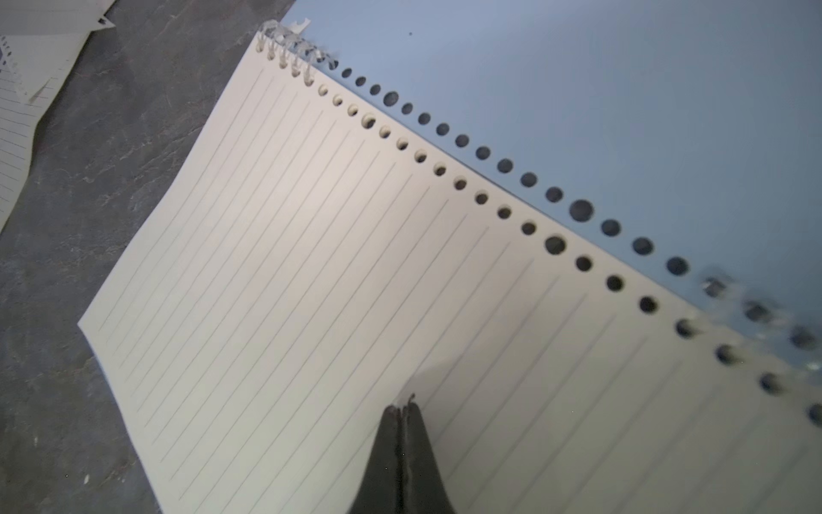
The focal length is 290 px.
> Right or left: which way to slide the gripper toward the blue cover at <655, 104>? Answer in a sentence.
The side of the gripper that the blue cover at <655, 104> is on is the right.
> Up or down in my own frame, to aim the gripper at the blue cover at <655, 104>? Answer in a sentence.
In the gripper frame, the vertical direction toward the blue cover at <655, 104> is up.
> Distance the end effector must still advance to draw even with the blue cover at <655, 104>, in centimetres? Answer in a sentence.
Counting only the direction the gripper points, the blue cover at <655, 104> is ahead of the jaw tips by 3.4 cm.
